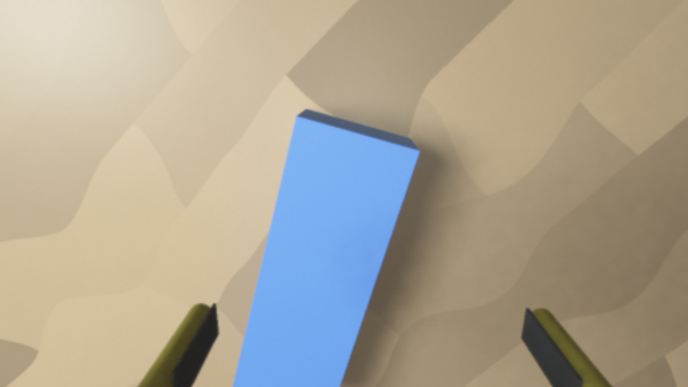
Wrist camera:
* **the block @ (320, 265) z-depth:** 177 mm
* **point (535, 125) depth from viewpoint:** 187 mm
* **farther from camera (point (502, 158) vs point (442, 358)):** Point (442, 358)
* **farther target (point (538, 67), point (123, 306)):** Point (123, 306)
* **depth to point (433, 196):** 198 mm
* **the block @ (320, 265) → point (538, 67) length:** 128 mm
